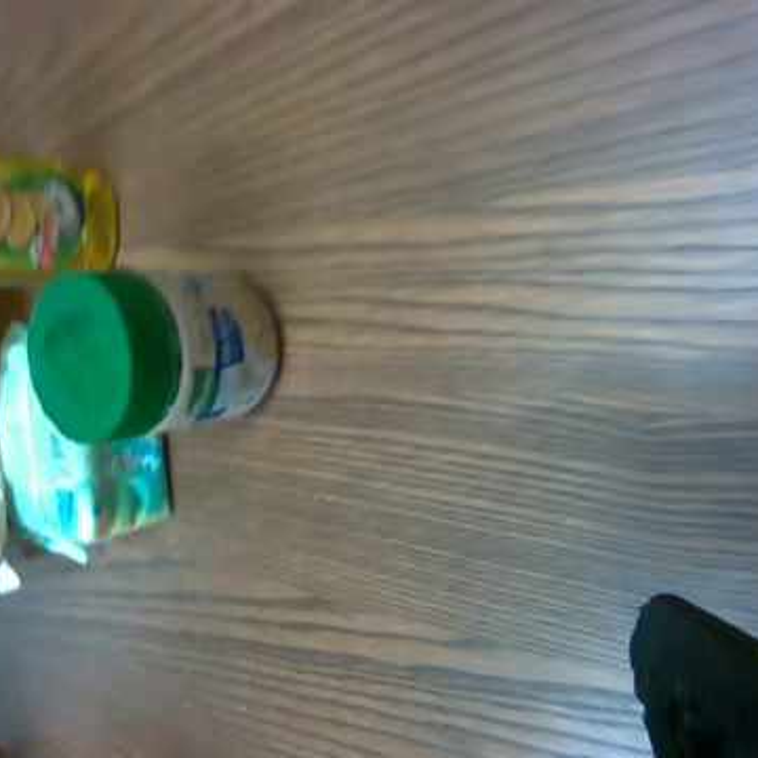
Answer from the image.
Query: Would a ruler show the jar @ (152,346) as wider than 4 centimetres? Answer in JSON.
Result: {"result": true}
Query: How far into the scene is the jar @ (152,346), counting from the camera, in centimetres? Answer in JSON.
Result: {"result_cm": 24.4}
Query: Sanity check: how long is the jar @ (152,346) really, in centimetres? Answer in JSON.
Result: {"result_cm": 10.0}
